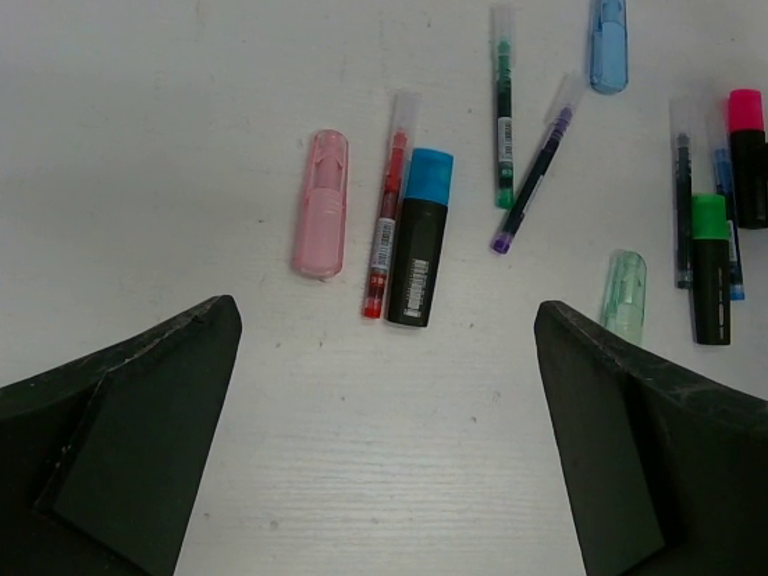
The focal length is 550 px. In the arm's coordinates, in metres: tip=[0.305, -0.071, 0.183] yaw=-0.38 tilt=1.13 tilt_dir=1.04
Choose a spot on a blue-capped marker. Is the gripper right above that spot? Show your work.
Blue-capped marker: at (611, 29)
Going straight down, the gripper lands at: (305, 340)
Gap right in the picture ≈ 0.200 m
Gap up in the picture ≈ 0.218 m
Picture right, in the arm's axes = (cos(yaw), sin(yaw)) = (cos(-0.38), sin(-0.38)) = (0.929, -0.371)
Picture up, in the arm's axes = (-sin(yaw), cos(yaw)) = (0.371, 0.929)
Move = gap right · picture right + gap up · picture up = 0.200 · (0.929, -0.371) + 0.218 · (0.371, 0.929) = (0.267, 0.128) m
Target = tip + move = (0.305, -0.071) + (0.267, 0.128) = (0.572, 0.057) m
Distance to move = √(0.267² + 0.128²) = 0.296 m
Lined up (within 0.02 m)? 0.296 ≥ 0.02, so no
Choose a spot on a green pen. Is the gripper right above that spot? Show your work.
Green pen: at (502, 11)
Going straight down, the gripper lands at: (305, 340)
Gap right in the picture ≈ 0.122 m
Gap up in the picture ≈ 0.224 m
Picture right, in the arm's axes = (cos(yaw), sin(yaw)) = (cos(-0.38), sin(-0.38)) = (0.929, -0.371)
Picture up, in the arm's axes = (-sin(yaw), cos(yaw)) = (0.371, 0.929)
Move = gap right · picture right + gap up · picture up = 0.122 · (0.929, -0.371) + 0.224 · (0.371, 0.929) = (0.196, 0.163) m
Target = tip + move = (0.305, -0.071) + (0.196, 0.163) = (0.501, 0.092) m
Distance to move = √(0.196² + 0.163²) = 0.255 m
Lined up (within 0.02 m)? 0.255 ≥ 0.02, so no
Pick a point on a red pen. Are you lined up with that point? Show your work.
Red pen: at (406, 99)
Going straight down, the gripper lands at: (305, 340)
Gap right in the picture ≈ 0.055 m
Gap up in the picture ≈ 0.150 m
Picture right, in the arm's axes = (cos(yaw), sin(yaw)) = (cos(-0.38), sin(-0.38)) = (0.929, -0.371)
Picture up, in the arm's axes = (-sin(yaw), cos(yaw)) = (0.371, 0.929)
Move = gap right · picture right + gap up · picture up = 0.055 · (0.929, -0.371) + 0.150 · (0.371, 0.929) = (0.107, 0.119) m
Target = tip + move = (0.305, -0.071) + (0.107, 0.119) = (0.412, 0.048) m
Distance to move = √(0.107² + 0.119²) = 0.160 m
Lined up (within 0.02 m)? 0.160 ≥ 0.02, so no
